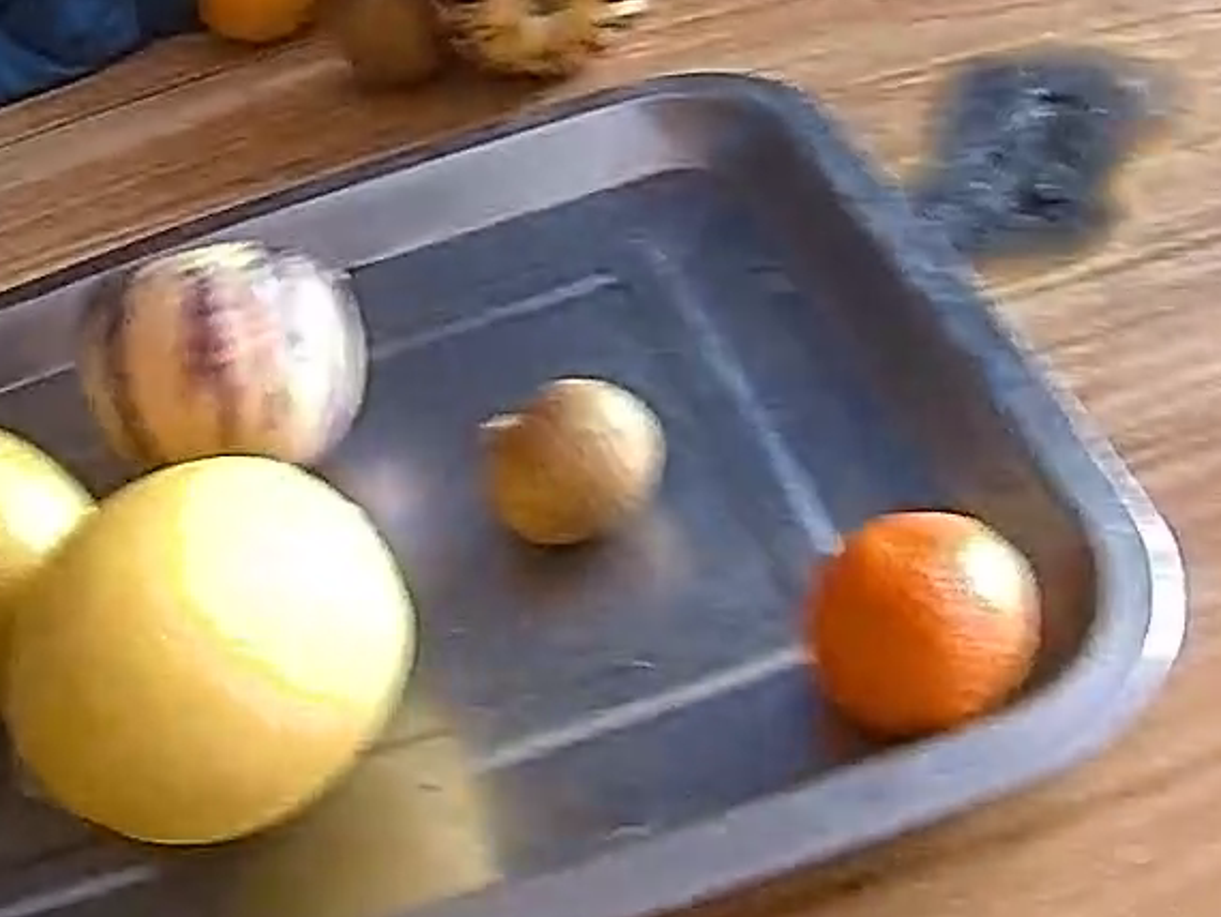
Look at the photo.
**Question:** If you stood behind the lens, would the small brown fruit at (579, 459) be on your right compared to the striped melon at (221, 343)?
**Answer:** yes

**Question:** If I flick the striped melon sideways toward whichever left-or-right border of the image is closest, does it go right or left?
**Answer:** left

